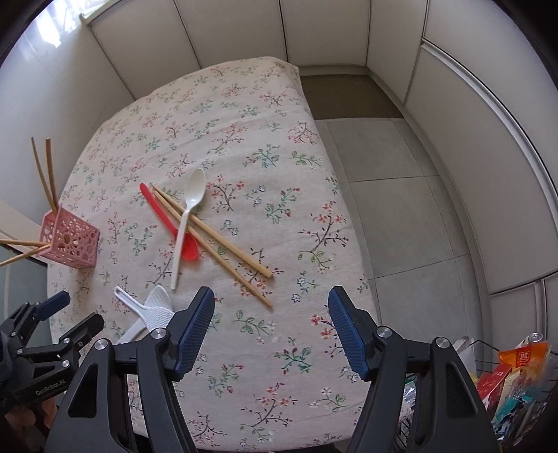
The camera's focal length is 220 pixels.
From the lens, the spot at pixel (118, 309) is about 23.6cm away.
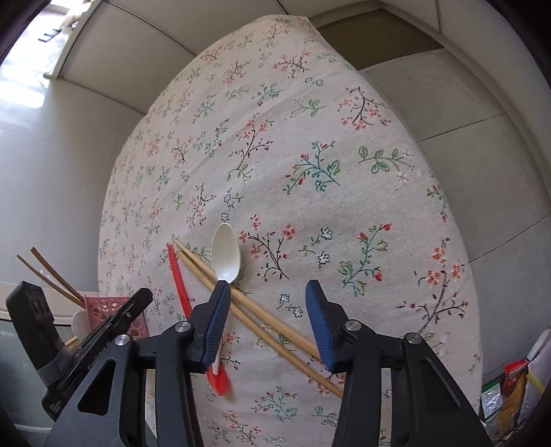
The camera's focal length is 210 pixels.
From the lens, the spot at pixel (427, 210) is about 11.4cm away.
